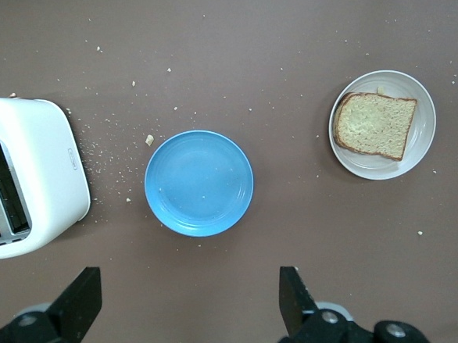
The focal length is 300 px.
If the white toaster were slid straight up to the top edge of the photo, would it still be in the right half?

no

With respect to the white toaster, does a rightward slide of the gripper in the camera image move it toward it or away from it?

away from it

